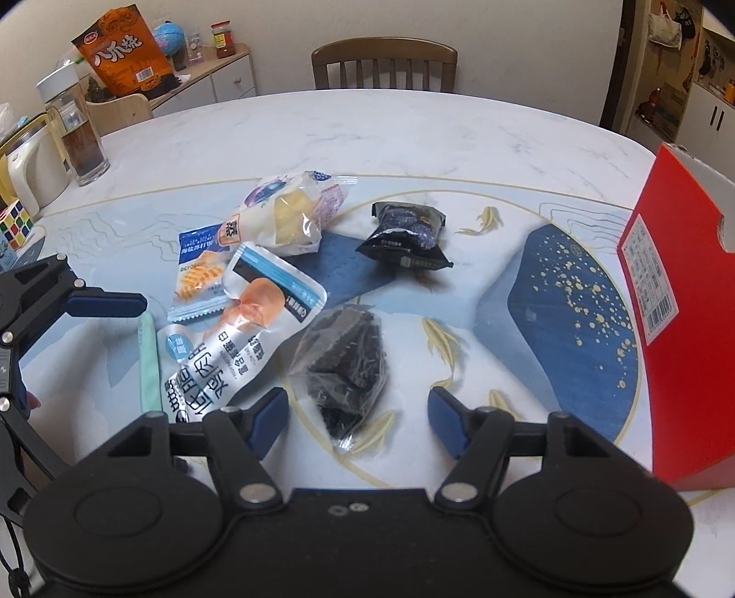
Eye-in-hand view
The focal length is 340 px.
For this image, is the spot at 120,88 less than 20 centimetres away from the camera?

no

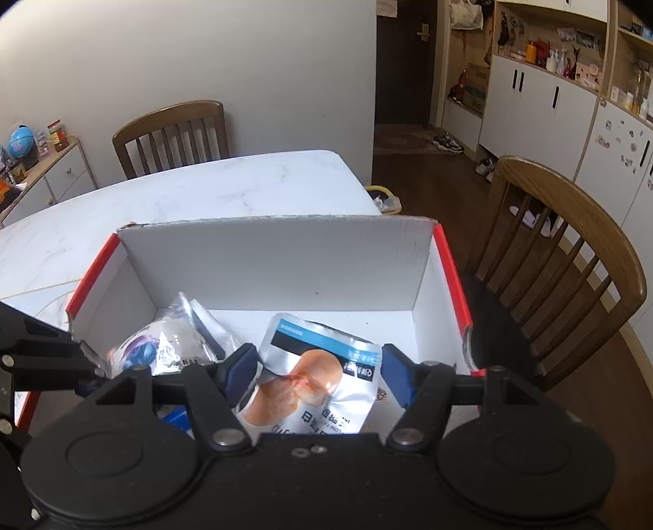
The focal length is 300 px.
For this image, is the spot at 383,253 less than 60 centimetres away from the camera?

yes

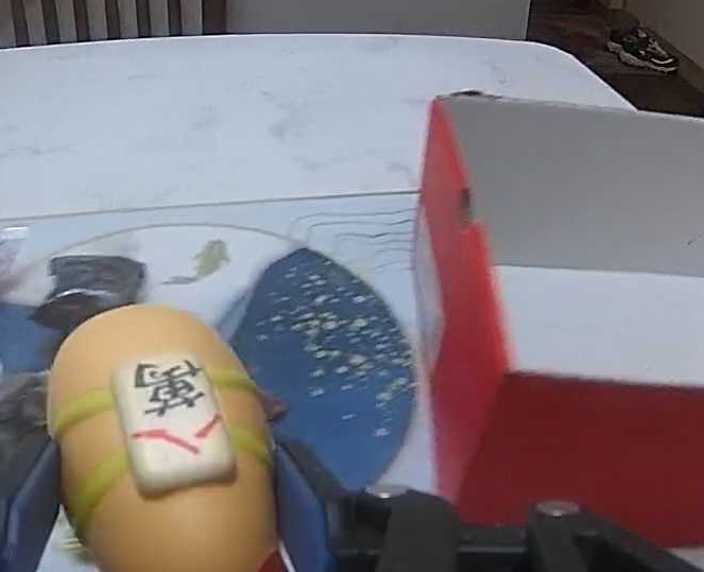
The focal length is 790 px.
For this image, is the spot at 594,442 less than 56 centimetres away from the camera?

yes

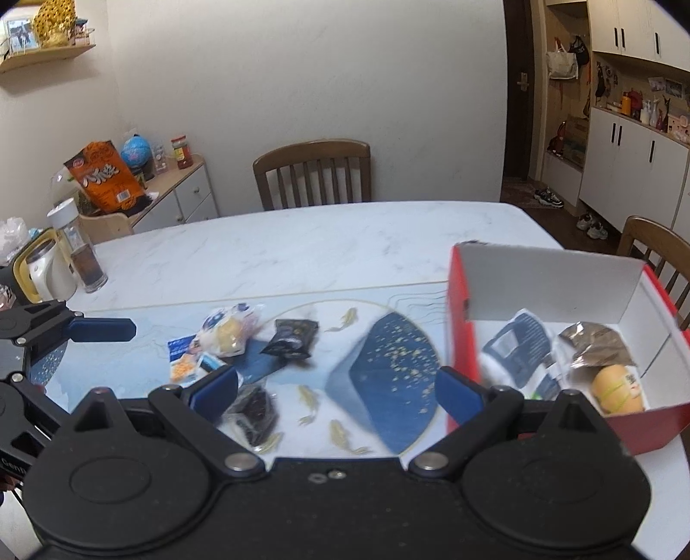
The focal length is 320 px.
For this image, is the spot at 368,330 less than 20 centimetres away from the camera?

no

